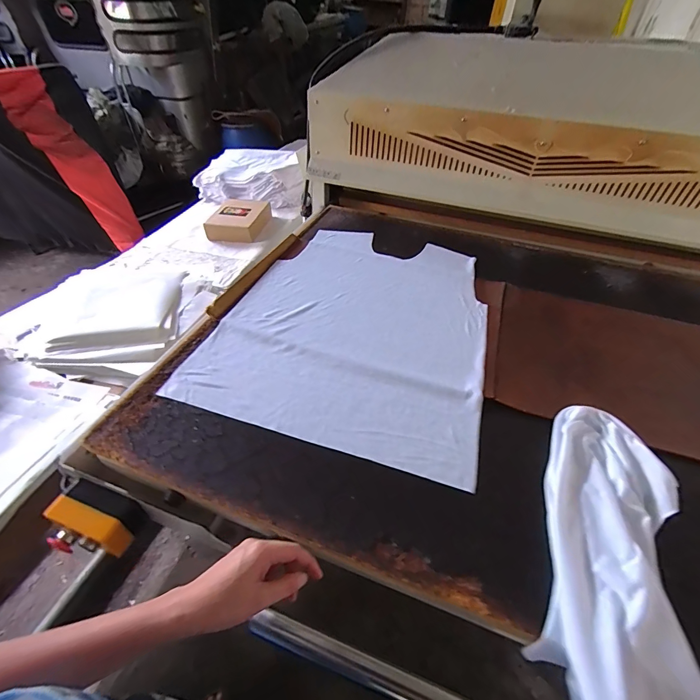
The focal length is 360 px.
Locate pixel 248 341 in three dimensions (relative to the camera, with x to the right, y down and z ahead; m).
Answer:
(-0.211, -0.018, 0.742)

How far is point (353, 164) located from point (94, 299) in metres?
0.918

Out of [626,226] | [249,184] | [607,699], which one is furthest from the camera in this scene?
[249,184]

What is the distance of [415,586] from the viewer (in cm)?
44.9

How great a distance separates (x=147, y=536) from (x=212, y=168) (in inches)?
72.34

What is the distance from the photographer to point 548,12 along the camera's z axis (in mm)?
1041

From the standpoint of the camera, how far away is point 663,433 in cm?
62.7

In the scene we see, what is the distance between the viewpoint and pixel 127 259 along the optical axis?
4.816 ft

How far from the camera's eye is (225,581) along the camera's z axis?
345mm

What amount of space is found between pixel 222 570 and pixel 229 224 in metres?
1.465

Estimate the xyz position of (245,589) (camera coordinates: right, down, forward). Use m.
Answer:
(-0.101, 0.231, 0.347)

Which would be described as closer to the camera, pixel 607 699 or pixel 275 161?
pixel 607 699

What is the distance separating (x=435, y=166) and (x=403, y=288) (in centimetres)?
46.4

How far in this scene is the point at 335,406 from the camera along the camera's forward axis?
2.102ft

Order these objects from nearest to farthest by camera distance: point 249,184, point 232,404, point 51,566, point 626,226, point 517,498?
point 517,498 < point 232,404 < point 626,226 < point 51,566 < point 249,184

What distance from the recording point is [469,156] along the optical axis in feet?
3.445

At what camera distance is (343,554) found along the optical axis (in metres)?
0.469

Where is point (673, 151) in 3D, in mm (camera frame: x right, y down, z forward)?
(798, -490, 884)

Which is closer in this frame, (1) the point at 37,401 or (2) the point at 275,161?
(1) the point at 37,401

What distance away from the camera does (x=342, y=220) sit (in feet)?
3.871

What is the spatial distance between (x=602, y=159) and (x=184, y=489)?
4.020 feet

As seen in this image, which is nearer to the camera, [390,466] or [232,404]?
[390,466]

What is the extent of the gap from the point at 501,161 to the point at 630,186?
34.1cm
